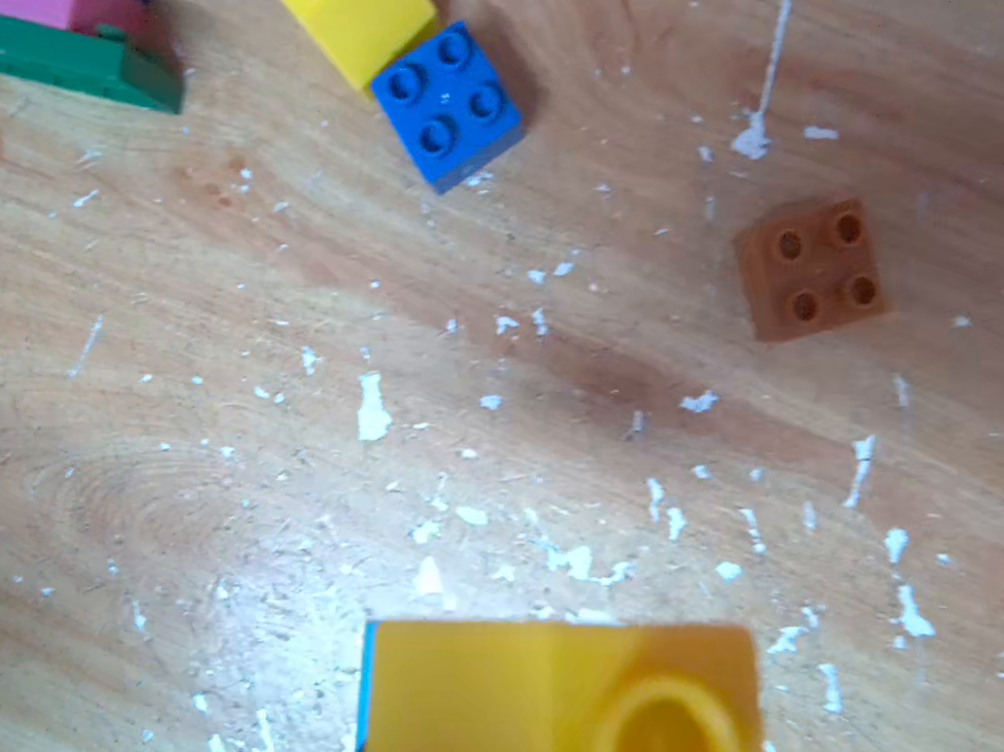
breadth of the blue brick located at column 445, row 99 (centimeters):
3.2
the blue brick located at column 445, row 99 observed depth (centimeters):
19.4
